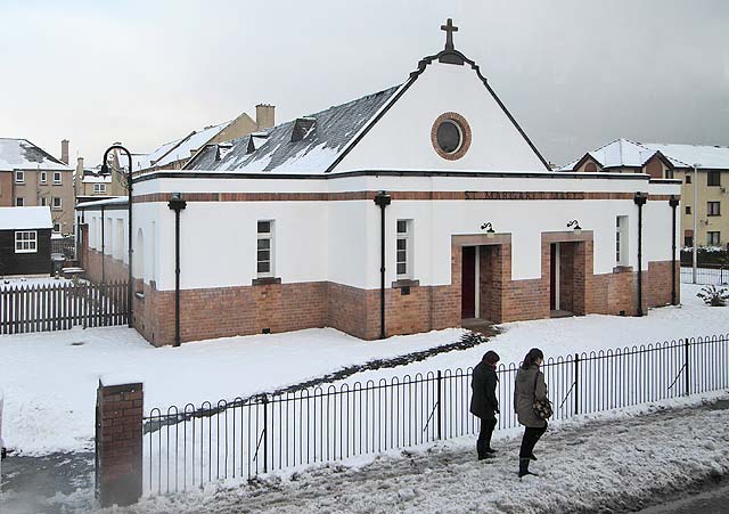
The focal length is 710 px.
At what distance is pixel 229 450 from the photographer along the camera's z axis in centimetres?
1104

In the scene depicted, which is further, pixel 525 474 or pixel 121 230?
pixel 121 230

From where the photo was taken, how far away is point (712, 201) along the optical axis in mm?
59344

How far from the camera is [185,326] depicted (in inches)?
778

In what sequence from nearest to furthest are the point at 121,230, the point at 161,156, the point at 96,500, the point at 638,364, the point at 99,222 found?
the point at 96,500 < the point at 638,364 < the point at 121,230 < the point at 99,222 < the point at 161,156

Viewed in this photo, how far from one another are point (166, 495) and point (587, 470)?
5.79m

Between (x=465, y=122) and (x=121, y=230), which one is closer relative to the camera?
(x=465, y=122)

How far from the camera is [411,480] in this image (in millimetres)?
9766

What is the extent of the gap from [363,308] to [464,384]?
6005mm

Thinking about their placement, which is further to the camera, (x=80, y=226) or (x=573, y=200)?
(x=80, y=226)

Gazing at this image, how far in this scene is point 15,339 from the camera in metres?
20.8

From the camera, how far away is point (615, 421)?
41.7ft

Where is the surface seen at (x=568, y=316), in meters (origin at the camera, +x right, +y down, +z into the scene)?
(6.77, 1.96, 23.47)

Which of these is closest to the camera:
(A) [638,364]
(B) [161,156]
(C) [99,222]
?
(A) [638,364]

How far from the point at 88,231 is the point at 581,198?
1065 inches

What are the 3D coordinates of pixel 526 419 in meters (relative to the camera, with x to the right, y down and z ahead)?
(2.25, 2.26, 9.84)

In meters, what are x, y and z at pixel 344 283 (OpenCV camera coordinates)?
(-0.59, 0.78, 21.11)

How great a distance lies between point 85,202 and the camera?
43875mm

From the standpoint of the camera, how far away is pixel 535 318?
2244cm

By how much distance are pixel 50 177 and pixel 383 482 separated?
66286 mm

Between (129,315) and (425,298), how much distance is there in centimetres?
968

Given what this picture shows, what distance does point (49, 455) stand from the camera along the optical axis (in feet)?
35.9

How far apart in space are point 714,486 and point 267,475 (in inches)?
247
